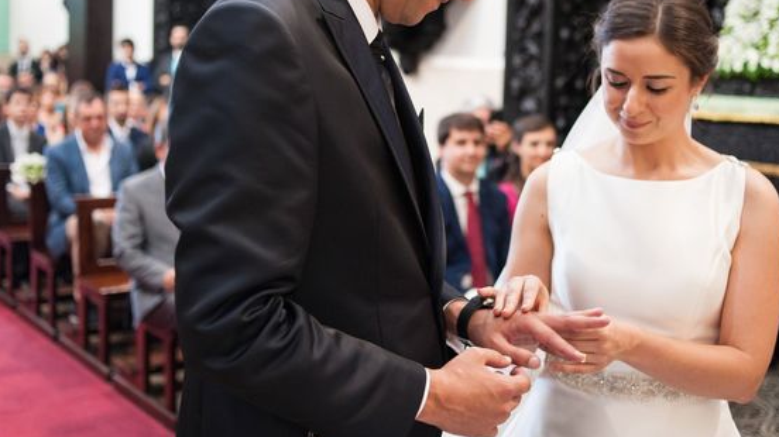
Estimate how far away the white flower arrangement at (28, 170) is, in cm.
718.0
